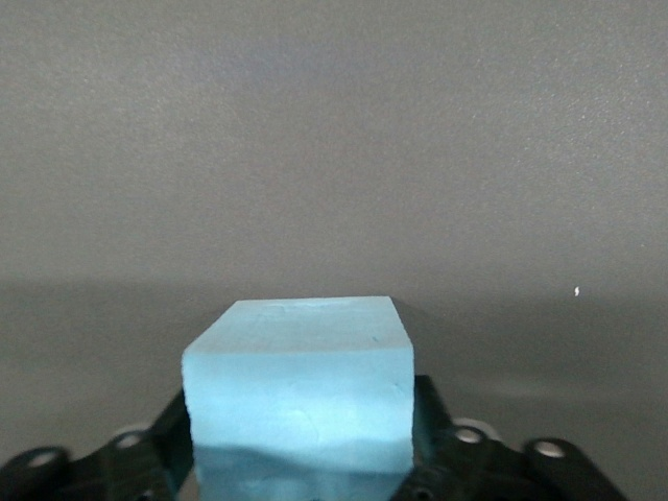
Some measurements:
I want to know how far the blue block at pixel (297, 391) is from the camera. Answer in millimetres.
115mm.

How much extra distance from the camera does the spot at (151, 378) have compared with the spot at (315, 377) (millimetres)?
53mm.

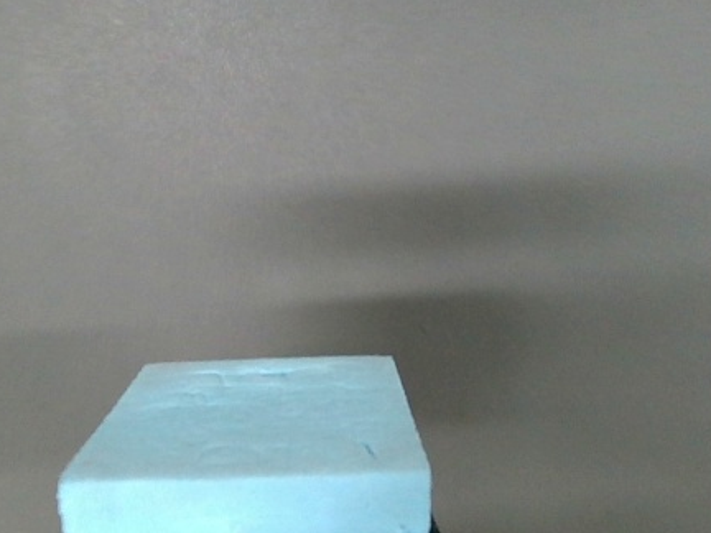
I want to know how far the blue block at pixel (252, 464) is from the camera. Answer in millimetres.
108mm.

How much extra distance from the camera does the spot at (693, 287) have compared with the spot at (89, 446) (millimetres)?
191mm.

